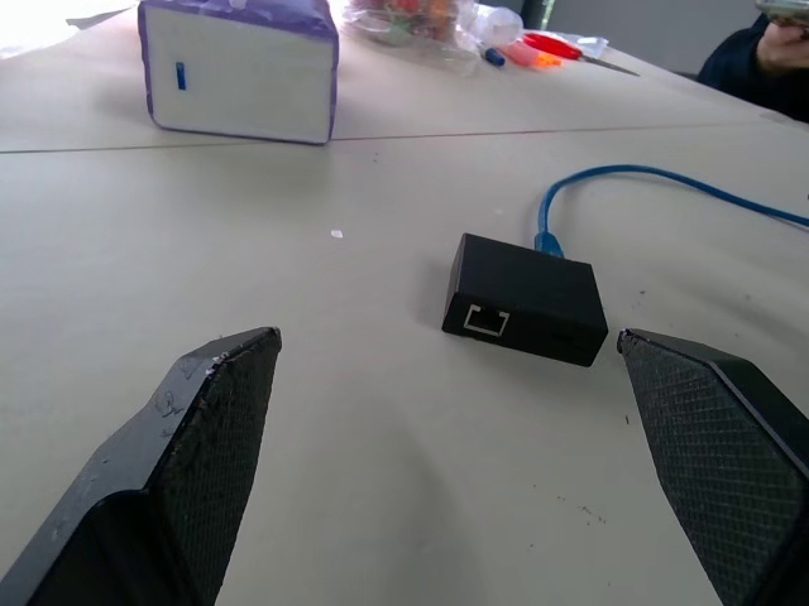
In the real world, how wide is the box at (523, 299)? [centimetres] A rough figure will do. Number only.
6

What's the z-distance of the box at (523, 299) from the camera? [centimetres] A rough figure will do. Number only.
18

